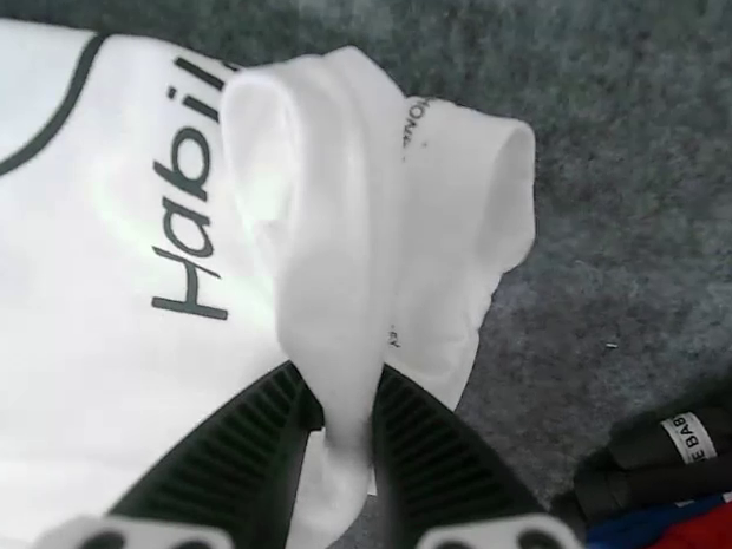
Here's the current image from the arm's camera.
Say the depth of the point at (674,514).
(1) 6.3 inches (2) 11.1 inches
1
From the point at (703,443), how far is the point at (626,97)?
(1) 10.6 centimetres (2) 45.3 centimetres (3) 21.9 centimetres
1
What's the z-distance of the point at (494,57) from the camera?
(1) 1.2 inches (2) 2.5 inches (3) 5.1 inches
3
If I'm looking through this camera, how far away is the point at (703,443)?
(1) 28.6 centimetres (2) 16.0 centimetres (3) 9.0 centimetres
2
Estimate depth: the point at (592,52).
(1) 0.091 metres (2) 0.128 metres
2
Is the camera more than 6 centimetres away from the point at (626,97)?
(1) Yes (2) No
1
